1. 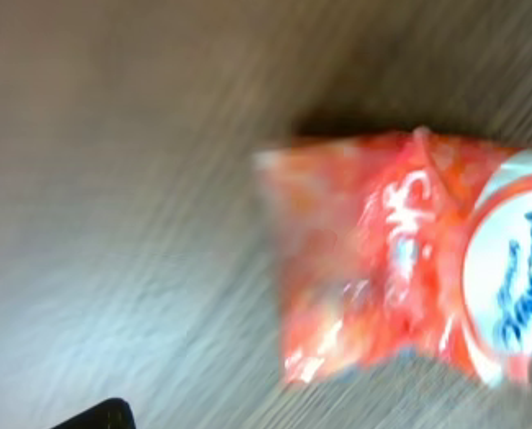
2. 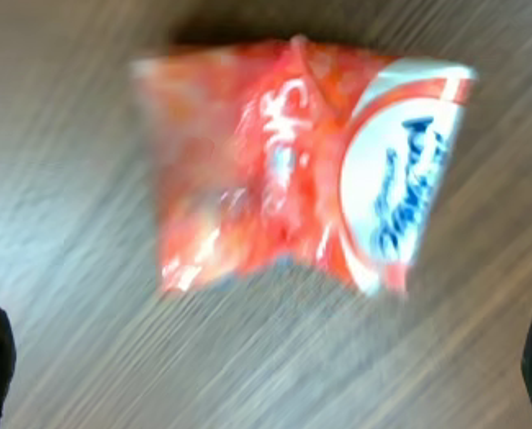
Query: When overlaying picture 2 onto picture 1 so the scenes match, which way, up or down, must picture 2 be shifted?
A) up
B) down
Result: B
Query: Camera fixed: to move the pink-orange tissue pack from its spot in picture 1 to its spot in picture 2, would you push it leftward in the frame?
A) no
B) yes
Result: B
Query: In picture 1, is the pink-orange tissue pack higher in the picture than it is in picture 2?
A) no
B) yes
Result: A
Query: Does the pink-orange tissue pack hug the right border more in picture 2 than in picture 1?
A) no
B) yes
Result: A
